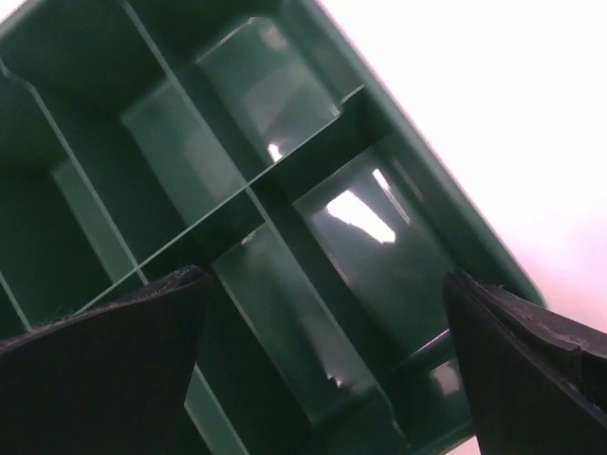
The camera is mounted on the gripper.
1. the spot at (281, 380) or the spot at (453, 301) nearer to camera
Should be the spot at (453, 301).
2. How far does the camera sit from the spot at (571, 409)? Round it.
Around 7 cm.
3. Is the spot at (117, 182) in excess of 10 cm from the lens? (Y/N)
Y.
